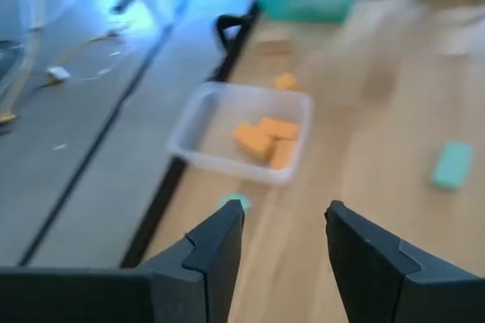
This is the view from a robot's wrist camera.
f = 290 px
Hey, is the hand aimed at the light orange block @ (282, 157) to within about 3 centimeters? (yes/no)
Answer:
no
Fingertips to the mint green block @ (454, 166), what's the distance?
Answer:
35 centimeters
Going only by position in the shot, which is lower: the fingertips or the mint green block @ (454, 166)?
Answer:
the fingertips
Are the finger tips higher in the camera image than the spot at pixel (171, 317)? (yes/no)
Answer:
yes
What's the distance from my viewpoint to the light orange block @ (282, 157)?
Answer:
43 centimeters
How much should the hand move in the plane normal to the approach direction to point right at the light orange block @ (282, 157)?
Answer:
2 centimeters right, 8 centimeters down
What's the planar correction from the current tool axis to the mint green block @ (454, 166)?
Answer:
24 centimeters right, 7 centimeters down
